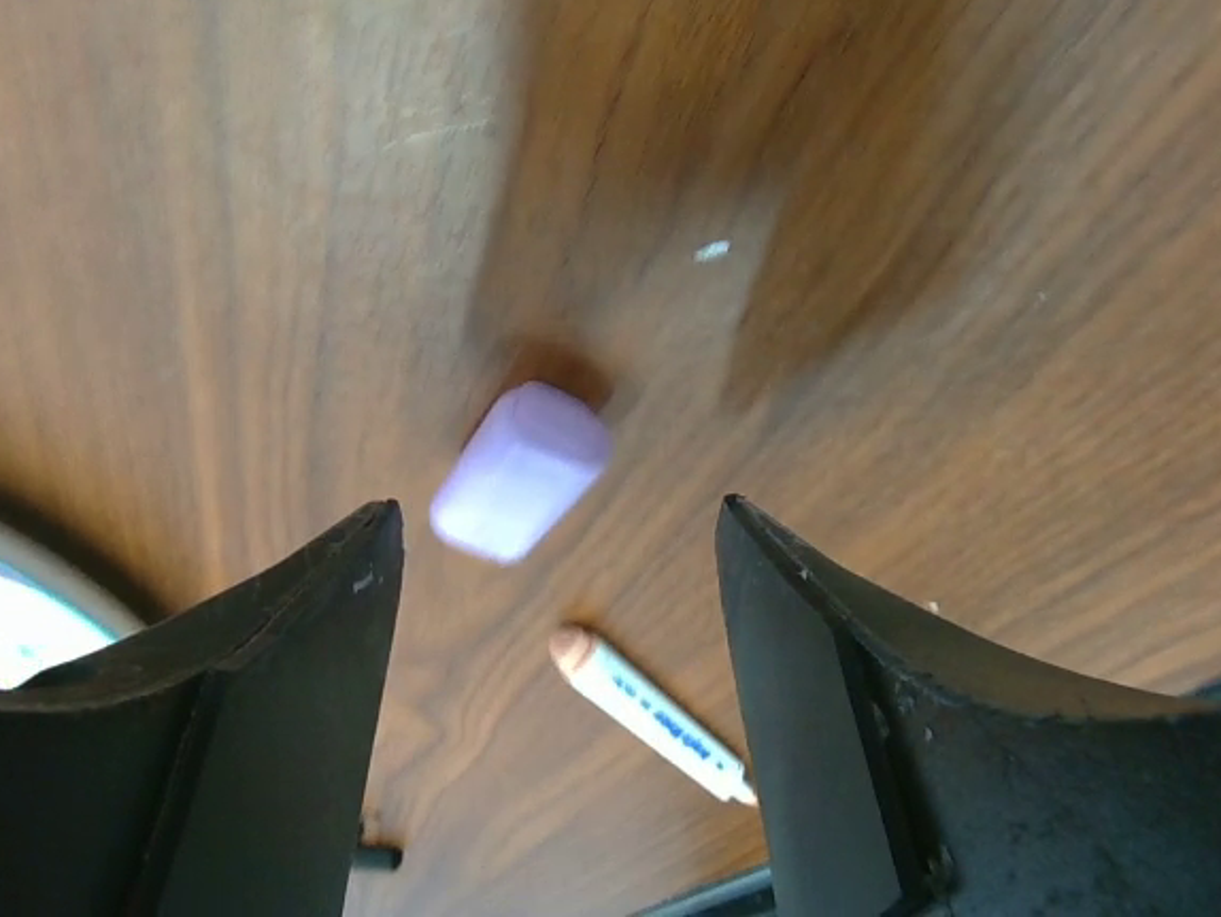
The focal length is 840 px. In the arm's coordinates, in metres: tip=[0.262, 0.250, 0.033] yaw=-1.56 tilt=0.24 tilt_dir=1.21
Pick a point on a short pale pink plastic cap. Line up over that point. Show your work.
Short pale pink plastic cap: pixel (522, 473)
Where the gripper would land: (565, 492)
Error right in the picture ≈ -0.008 m
Error up in the picture ≈ 0.005 m
Picture right, in the arm's axes = (cos(yaw), sin(yaw)) = (cos(-1.56), sin(-1.56)) = (0.011, -1.000)
Picture up, in the arm's axes = (-sin(yaw), cos(yaw)) = (1.000, 0.011)
Move = error right × picture right + error up × picture up = -0.008 × (0.011, -1.000) + 0.005 × (1.000, 0.011) = (0.005, 0.008) m
New position = tip + move = (0.262, 0.250) + (0.005, 0.008) = (0.267, 0.258) m
Length of the move = √(0.005² + 0.008²) = 0.009 m
Lined up before the move (within 0.02 m)? 0.009 < 0.02, so yes
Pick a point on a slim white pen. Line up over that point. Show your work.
Slim white pen: pixel (654, 713)
Where the gripper would land: (565, 492)
Error right in the picture ≈ 0.022 m
Error up in the picture ≈ -0.110 m
Picture right, in the arm's axes = (cos(yaw), sin(yaw)) = (cos(-1.56), sin(-1.56)) = (0.011, -1.000)
Picture up, in the arm's axes = (-sin(yaw), cos(yaw)) = (1.000, 0.011)
Move = error right × picture right + error up × picture up = 0.022 × (0.011, -1.000) + (-0.110) × (1.000, 0.011) = (-0.110, -0.023) m
New position = tip + move = (0.262, 0.250) + (-0.110, -0.023) = (0.152, 0.227) m
Length of the move = √((-0.110)² + (-0.023)²) = 0.112 m
Lined up before the move (within 0.02 m)? 0.112 ≥ 0.02, so no
